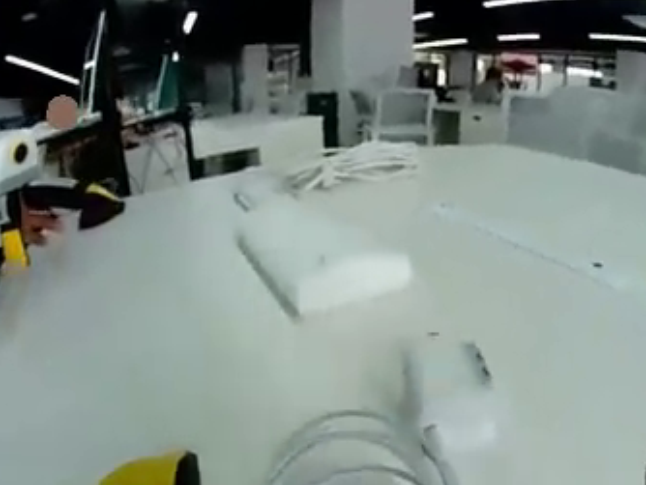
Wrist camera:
How far away from the viewer does the strip at (x=318, y=256) sit in cm? -> 30.9cm.
The charger at (x=449, y=391) vs the spot at pixel (x=269, y=80): is the first one nearer the camera? Write 1 for yes and 0 for no. -> 1
Hey, which is nearer the camera, the spot at pixel (x=204, y=424) or the spot at pixel (x=387, y=24)? -> The spot at pixel (x=204, y=424).
Report the depth value at the spot at pixel (x=314, y=433). I need it in cm. -> 18.7cm.
How far is it from the strip at (x=318, y=256) over to the charger at (x=449, y=391) in cm? -> 17.6cm.
The spot at pixel (x=322, y=248) and the spot at pixel (x=308, y=143): which of them is farther from the lens? -> The spot at pixel (x=308, y=143).
